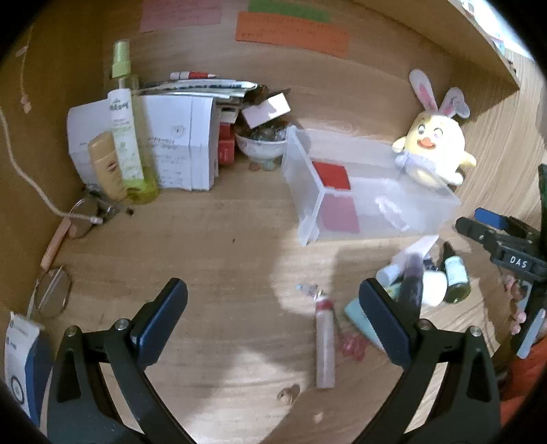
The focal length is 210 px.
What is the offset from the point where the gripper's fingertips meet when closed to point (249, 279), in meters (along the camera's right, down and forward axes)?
(-0.022, 0.023, 0.068)

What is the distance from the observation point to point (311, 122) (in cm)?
39.9

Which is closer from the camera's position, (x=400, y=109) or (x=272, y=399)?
(x=272, y=399)

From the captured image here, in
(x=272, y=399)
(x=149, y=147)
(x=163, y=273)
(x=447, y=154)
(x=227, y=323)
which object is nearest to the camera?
(x=272, y=399)

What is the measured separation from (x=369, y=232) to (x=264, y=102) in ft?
0.81

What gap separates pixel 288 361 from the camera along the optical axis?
0.14m

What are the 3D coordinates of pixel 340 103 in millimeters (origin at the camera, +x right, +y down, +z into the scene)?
(142, -245, 375)

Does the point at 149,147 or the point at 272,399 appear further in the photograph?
the point at 149,147

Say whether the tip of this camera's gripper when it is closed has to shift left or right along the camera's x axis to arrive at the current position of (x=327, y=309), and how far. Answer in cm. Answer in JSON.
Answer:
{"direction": "right", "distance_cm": 4.8}

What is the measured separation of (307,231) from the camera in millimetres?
224

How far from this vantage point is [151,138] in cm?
22.5

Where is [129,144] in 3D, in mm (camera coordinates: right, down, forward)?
(-171, -91, 196)

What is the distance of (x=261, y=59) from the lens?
297mm

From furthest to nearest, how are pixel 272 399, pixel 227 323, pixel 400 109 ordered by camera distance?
pixel 400 109 > pixel 227 323 > pixel 272 399

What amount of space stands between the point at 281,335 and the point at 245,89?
0.29m

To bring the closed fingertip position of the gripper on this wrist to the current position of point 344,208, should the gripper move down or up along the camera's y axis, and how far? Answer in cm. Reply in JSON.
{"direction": "up", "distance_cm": 4.7}

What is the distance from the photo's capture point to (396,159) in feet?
1.16

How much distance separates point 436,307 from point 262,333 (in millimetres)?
212

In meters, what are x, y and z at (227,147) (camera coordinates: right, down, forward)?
(-0.069, -0.112, 0.301)

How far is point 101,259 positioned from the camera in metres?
0.18

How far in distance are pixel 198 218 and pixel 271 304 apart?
0.455 feet

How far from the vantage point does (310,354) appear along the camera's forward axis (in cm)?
15.0

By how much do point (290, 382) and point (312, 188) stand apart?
18.0 centimetres

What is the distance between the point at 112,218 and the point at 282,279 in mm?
239

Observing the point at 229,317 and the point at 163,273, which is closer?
the point at 229,317

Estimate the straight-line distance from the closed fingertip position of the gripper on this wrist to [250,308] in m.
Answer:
0.07

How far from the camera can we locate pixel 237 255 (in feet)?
0.72
